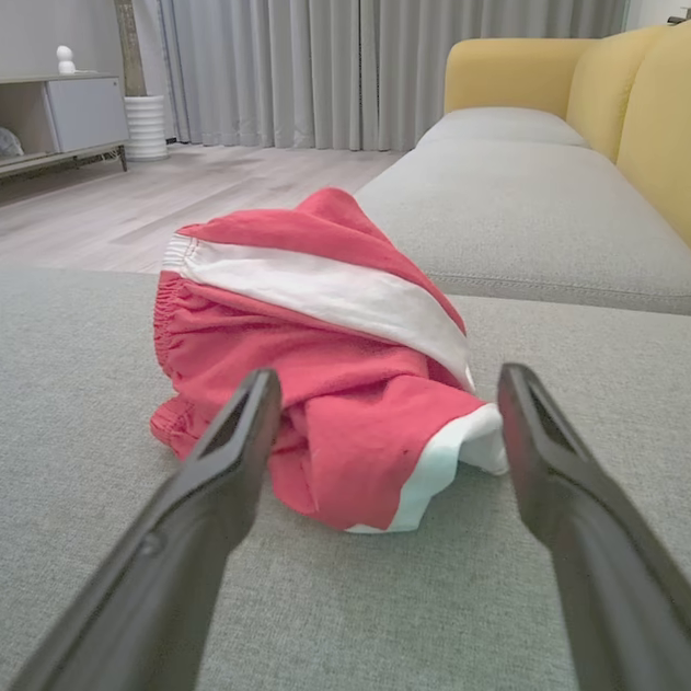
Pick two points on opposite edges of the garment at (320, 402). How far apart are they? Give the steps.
Actual size: about 15.0 cm
Edges: (270, 209), (353, 530)
Size in pixels = sqrt((353 - 270)^2 + (530 - 209)^2) = 332 px
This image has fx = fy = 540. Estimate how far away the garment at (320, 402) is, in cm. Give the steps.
Distance from the camera = focal length * actual size / size in pixels = 540 * 15.0 / 332 = 24.4 cm
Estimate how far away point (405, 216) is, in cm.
77.5
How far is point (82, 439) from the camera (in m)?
0.281
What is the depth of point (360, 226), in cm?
29.2
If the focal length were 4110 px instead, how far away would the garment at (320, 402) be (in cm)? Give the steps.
Distance from the camera = focal length * actual size / size in pixels = 4110 * 15.0 / 332 = 185.7 cm
